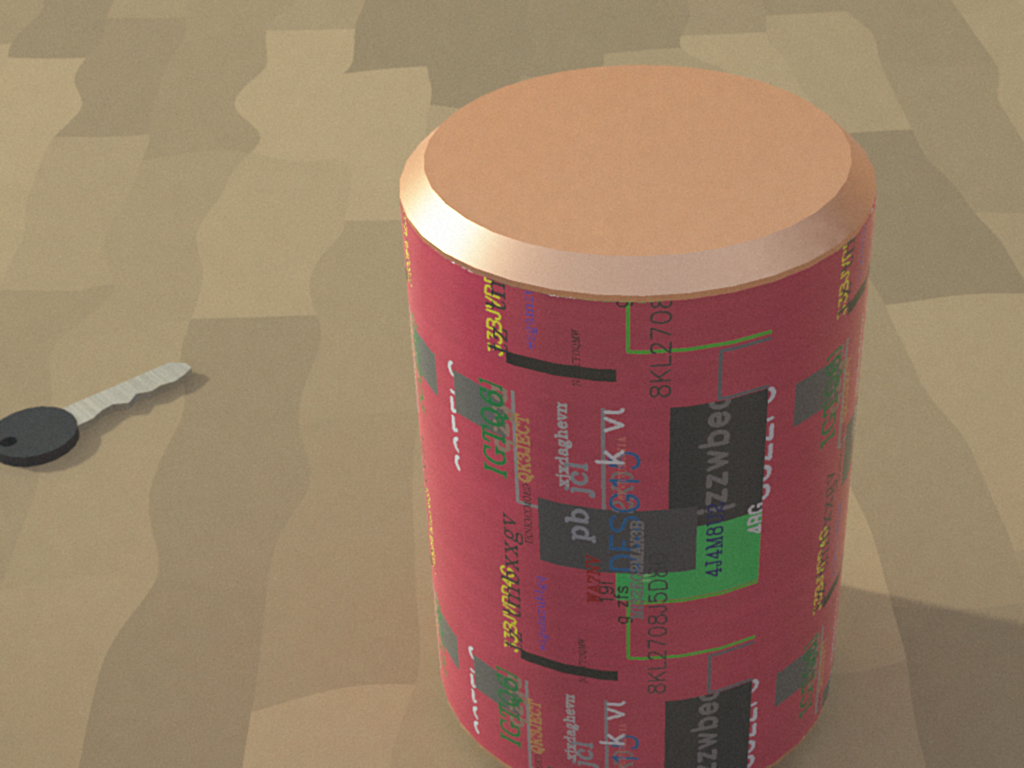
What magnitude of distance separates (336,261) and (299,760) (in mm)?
183

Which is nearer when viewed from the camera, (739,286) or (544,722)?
(739,286)

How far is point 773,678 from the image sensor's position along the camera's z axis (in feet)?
0.92

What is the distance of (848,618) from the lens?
331 mm

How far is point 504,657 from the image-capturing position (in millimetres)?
281

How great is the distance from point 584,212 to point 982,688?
13.3 centimetres

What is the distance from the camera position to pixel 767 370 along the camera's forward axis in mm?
243

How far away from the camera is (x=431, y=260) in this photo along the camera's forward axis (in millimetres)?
248

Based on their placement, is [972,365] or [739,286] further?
[972,365]

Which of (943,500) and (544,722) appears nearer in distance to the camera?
(544,722)

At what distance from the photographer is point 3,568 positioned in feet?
1.16

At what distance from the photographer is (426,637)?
1.086 ft

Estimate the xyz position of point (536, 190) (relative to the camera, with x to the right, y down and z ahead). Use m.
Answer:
(0.004, -0.029, 0.250)

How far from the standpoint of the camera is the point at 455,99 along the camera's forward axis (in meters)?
0.54

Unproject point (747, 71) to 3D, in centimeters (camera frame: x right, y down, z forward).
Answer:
(7.8, -10.3, 55.1)

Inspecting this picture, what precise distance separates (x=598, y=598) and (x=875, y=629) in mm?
88

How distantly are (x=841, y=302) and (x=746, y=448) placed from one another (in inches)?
1.02

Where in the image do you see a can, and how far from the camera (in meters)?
(637, 411), 0.242 meters
